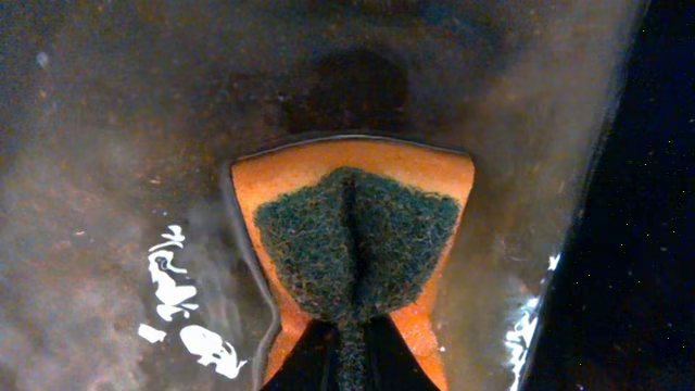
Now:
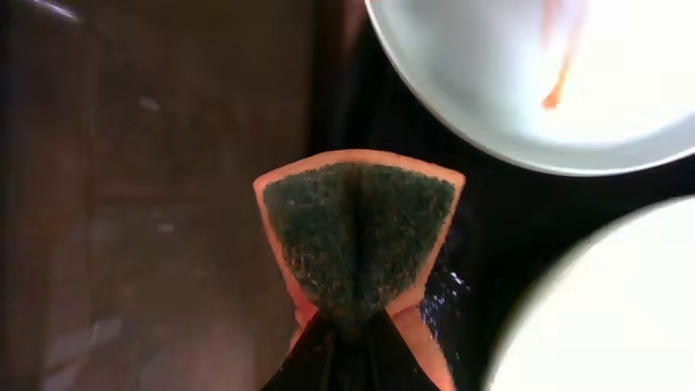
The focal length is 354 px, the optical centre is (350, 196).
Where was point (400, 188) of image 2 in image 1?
moved
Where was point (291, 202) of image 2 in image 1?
moved
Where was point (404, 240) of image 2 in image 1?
moved
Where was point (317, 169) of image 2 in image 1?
moved
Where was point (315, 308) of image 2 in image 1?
on the gripper
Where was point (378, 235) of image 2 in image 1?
moved
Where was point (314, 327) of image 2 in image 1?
on the gripper
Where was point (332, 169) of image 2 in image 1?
moved
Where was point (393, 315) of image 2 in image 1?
on the gripper
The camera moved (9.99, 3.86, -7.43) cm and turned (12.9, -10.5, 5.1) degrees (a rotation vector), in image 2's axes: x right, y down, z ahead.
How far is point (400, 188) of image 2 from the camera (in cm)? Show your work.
Same point in image 1: it moved, so can't triangulate
Depth by eye ≈ 7.8 cm
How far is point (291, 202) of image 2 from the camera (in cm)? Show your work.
Same point in image 1: it moved, so can't triangulate
Depth by eye ≈ 7.9 cm
